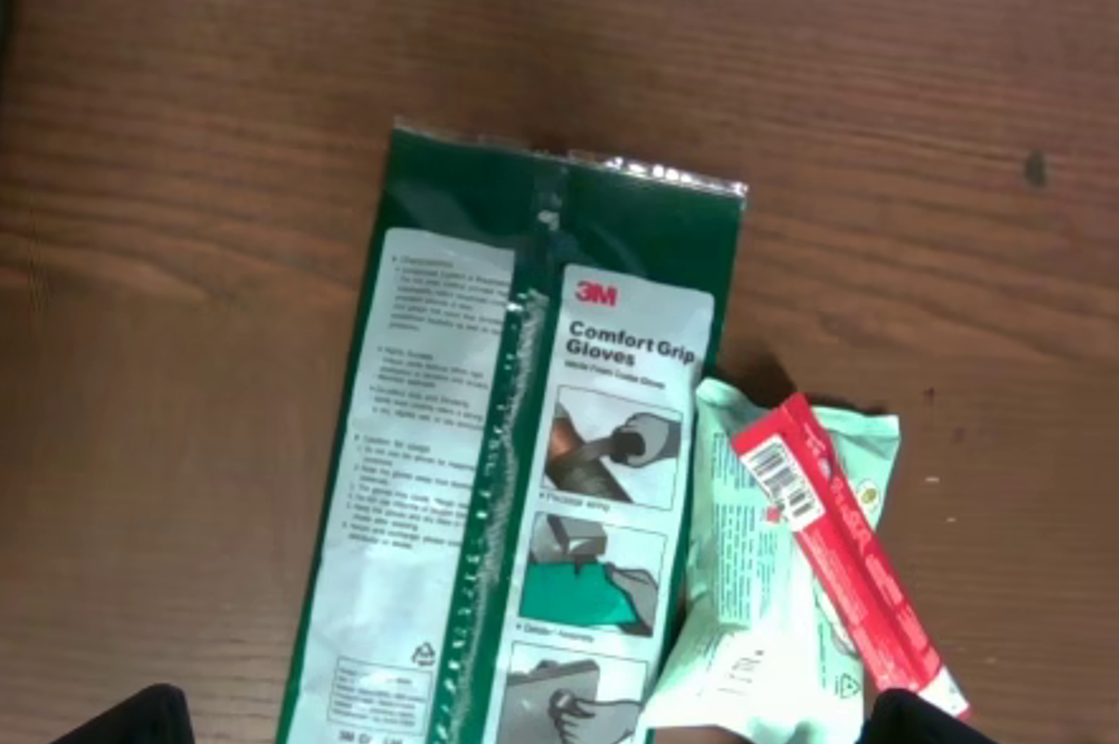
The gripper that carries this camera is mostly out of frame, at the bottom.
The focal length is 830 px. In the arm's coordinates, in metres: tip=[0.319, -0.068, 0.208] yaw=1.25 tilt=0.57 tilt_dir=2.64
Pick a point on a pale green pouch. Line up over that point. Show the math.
Pale green pouch: pixel (763, 669)
Going straight down, the gripper lands at: (452, 596)
Error right in the picture ≈ 0.107 m
Error up in the picture ≈ -0.024 m
Picture right, in the arm's axes = (cos(yaw), sin(yaw)) = (cos(1.25), sin(1.25)) = (0.315, 0.949)
Picture up, in the arm's axes = (-sin(yaw), cos(yaw)) = (-0.949, 0.315)
Move = error right × picture right + error up × picture up = 0.107 × (0.315, 0.949) + (-0.024) × (-0.949, 0.315) = (0.056, 0.094) m
New position = tip + move = (0.319, -0.068) + (0.056, 0.094) = (0.375, 0.026) m
Distance to move = √(0.056² + 0.094²) = 0.109 m
Lined up before the move (within 0.02 m)? 0.109 ≥ 0.02, so no
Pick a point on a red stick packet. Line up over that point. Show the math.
Red stick packet: pixel (786, 454)
Going straight down, the gripper lands at: (452, 596)
Error right in the picture ≈ 0.113 m
Error up in the picture ≈ 0.050 m
Picture right, in the arm's axes = (cos(yaw), sin(yaw)) = (cos(1.25), sin(1.25)) = (0.315, 0.949)
Picture up, in the arm's axes = (-sin(yaw), cos(yaw)) = (-0.949, 0.315)
Move = error right × picture right + error up × picture up = 0.113 × (0.315, 0.949) + 0.050 × (-0.949, 0.315) = (-0.012, 0.123) m
New position = tip + move = (0.319, -0.068) + (-0.012, 0.123) = (0.307, 0.055) m
Distance to move = √((-0.012)² + 0.123²) = 0.124 m
Lined up before the move (within 0.02 m)? 0.124 ≥ 0.02, so no
